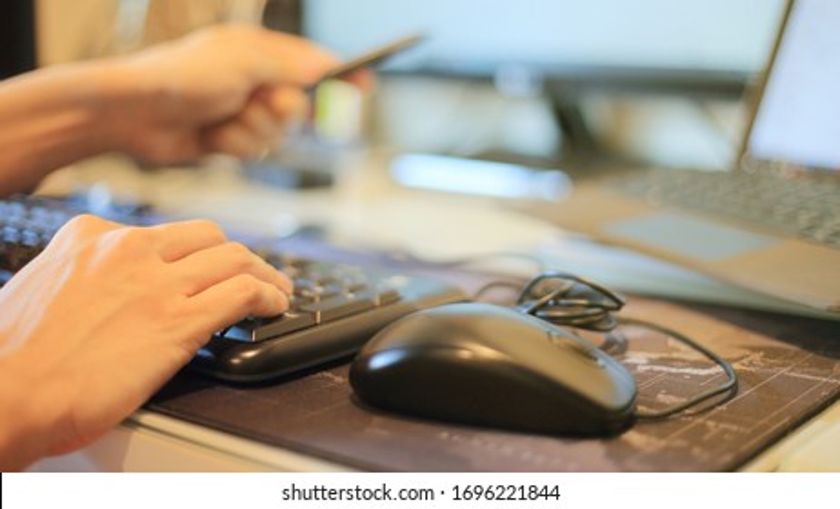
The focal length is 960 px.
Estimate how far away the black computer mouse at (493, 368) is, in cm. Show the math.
Endpoints: (350, 365), (636, 404)
Actual size ≈ 12.4 cm
Size in pixels = √((636 - 350)² + (404 - 365)²) = 289 px
Distance = focal length · actual size / size in pixels = 960 · 12.4 / 289 = 41.2 cm
